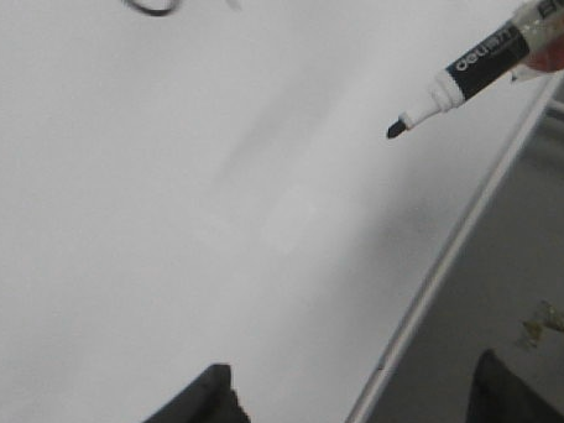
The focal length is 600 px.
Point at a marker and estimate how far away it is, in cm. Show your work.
Position in the image: (538, 21)
Opposite edges: (481, 41), (503, 73)
Span in the image = sqrt((503 - 481)^2 + (73 - 41)^2) = 39 px
Real span: about 1.4 cm
Depth = focal length * real span / span in the image = 600 * 1.4 / 39 = 21.5 cm
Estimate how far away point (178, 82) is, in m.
0.30
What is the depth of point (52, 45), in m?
0.27
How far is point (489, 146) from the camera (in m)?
0.47
